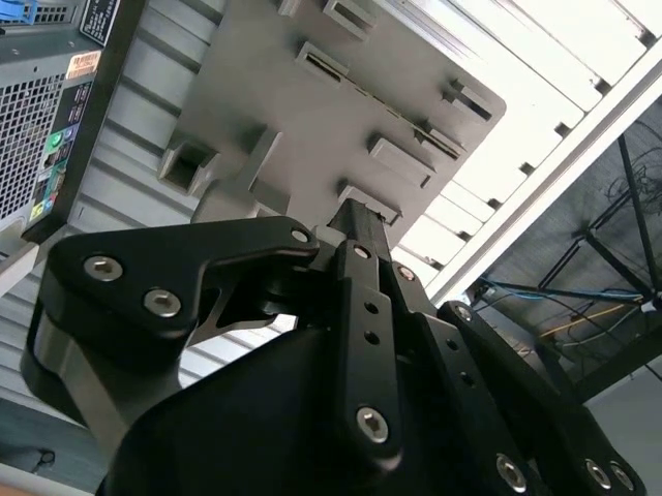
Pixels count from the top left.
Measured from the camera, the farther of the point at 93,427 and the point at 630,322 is the point at 630,322.
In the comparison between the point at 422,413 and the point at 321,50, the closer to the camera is the point at 422,413.
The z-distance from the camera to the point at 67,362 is 74 mm.
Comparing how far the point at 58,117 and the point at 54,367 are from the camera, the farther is the point at 58,117.
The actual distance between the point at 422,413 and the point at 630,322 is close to 1709 mm.
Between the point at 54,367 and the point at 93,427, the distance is 17 mm.
